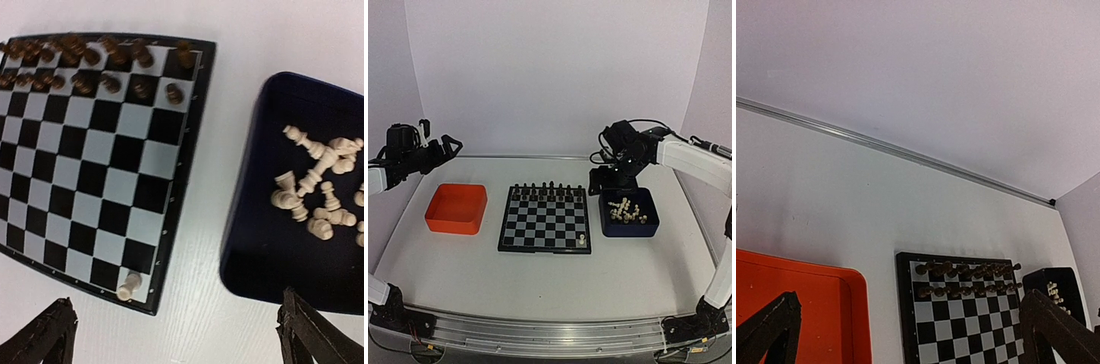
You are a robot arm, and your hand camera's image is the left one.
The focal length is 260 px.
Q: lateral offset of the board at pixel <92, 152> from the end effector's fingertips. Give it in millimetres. 81 mm left
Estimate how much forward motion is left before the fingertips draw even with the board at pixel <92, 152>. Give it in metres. around 0.178 m
